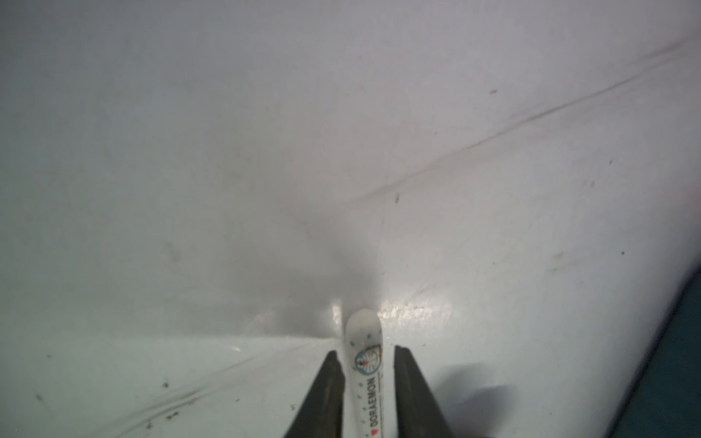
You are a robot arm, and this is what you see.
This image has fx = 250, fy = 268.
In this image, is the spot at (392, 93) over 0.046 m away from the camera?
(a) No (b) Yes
b
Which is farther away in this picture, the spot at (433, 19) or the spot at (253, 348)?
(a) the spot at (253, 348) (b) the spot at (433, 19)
a
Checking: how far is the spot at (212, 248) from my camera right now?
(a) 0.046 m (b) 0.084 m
b
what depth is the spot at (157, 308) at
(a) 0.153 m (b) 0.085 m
b
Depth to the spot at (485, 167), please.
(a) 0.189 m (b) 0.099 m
b
